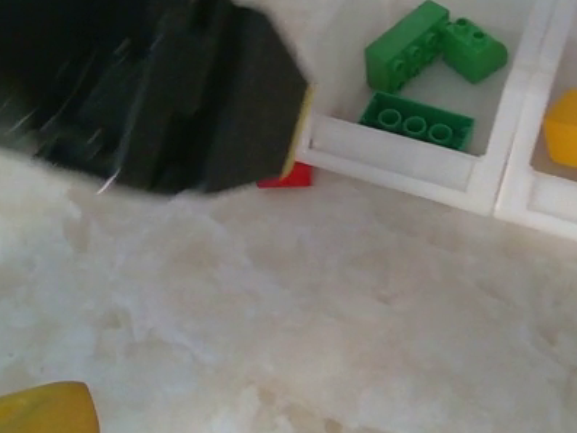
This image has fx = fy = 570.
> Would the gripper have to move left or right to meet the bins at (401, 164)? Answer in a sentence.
I'd say right.
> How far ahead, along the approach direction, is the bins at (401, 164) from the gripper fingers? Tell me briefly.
21.5 centimeters or so.
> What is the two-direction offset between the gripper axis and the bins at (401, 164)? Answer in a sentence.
The gripper should go 1.6 centimeters right and 4.7 centimeters down.
